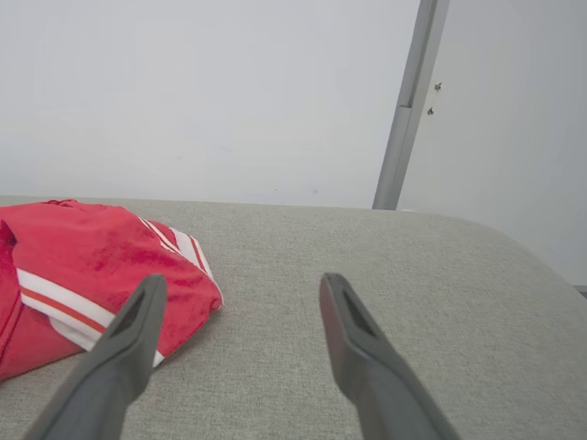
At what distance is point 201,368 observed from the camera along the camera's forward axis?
0.736ft

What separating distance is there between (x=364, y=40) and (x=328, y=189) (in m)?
0.22

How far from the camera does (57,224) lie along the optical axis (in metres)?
0.20

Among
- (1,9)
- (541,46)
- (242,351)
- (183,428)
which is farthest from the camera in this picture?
(541,46)

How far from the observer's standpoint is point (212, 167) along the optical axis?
574mm

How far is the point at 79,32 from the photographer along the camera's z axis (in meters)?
0.46

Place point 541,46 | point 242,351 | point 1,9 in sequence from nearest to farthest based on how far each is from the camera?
1. point 242,351
2. point 1,9
3. point 541,46

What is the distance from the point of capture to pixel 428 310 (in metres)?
0.31

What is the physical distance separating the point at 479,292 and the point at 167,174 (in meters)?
0.43

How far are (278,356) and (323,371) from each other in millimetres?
29

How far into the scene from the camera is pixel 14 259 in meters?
0.19

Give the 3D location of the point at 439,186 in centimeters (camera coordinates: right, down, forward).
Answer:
(25.0, -5.7, 70.4)

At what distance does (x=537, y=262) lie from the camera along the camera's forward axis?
1.400 feet

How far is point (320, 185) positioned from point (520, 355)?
15.10 inches

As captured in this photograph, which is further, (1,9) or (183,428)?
(1,9)

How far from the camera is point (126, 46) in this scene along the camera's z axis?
18.66 inches

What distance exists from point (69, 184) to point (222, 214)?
1.021ft

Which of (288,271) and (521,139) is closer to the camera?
(288,271)

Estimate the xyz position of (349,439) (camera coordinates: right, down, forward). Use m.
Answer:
(0.029, 0.116, 0.206)

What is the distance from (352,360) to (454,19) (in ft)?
2.05

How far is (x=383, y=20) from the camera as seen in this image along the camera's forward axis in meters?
0.52

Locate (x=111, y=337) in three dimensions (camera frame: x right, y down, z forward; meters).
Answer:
(-0.041, 0.027, 0.080)

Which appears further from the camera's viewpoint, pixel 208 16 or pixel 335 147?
pixel 335 147
